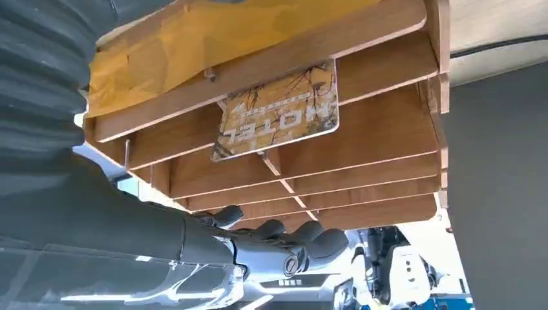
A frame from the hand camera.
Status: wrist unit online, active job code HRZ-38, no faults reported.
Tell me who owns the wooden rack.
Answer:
I can't tell who owns the wooden rack from a photo.
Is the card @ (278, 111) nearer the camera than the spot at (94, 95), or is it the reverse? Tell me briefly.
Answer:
The card @ (278, 111), it seems.
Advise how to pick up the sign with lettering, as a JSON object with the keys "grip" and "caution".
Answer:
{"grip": "pinch it by opposite edges", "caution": "ease it clear of the wooden slats without bending it or scraping its printed face"}
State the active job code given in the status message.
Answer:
The active job code is HRZ-38.
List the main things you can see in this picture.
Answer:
There is a wooden rack with slats, a sign with lettering on it, an orange-yellow sheet, a dark robotic hand, a ribbed dark sleeve and a grey wall.
